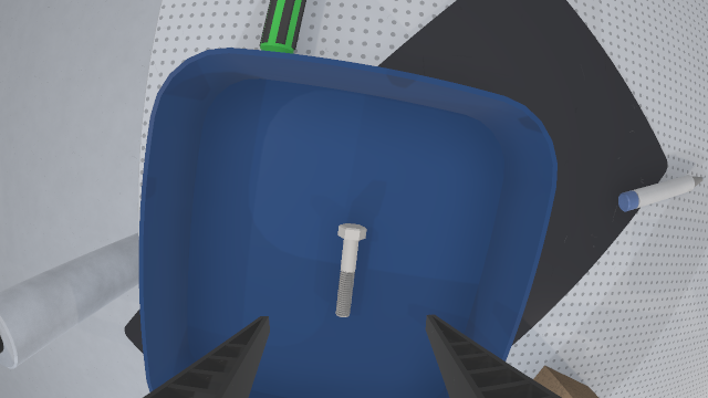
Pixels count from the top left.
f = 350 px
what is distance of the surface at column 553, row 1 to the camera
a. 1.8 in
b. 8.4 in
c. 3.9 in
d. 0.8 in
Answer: b. 8.4 in
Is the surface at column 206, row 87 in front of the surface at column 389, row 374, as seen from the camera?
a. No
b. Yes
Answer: b. Yes
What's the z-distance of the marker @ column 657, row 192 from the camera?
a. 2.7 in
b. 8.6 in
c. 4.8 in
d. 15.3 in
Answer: b. 8.6 in
